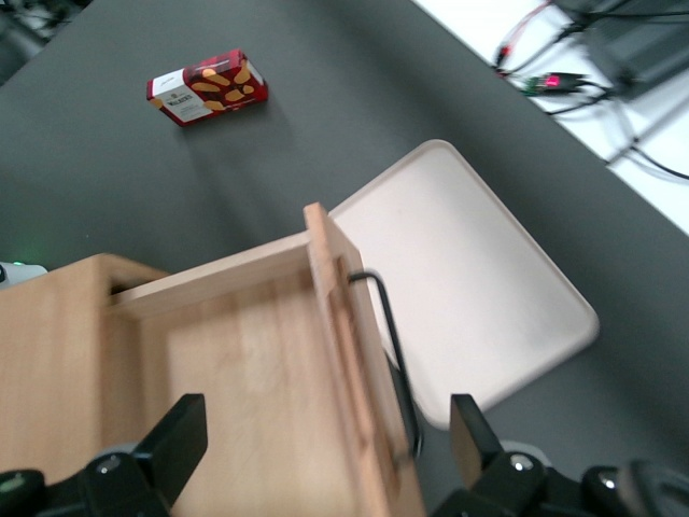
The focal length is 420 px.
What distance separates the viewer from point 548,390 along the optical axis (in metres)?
0.561

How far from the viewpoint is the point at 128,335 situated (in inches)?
16.53

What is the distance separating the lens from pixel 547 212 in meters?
0.614

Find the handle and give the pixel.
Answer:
[394, 339]

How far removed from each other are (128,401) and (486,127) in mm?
624

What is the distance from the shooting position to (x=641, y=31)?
0.610 metres

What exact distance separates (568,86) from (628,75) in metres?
0.078

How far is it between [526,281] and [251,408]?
42.4 cm

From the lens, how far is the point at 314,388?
379 millimetres

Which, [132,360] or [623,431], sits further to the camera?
[623,431]

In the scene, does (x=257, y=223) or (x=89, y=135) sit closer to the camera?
(x=257, y=223)

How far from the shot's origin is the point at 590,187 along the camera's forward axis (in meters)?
0.603

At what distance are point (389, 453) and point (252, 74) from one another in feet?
2.266

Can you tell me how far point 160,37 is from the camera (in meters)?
0.973

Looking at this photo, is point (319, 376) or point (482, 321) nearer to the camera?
point (319, 376)

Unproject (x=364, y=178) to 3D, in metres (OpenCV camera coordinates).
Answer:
(0.026, -0.140, 0.720)

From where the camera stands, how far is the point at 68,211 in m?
0.921

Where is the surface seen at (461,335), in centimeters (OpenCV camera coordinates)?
(16.5, 11.3, 61.2)
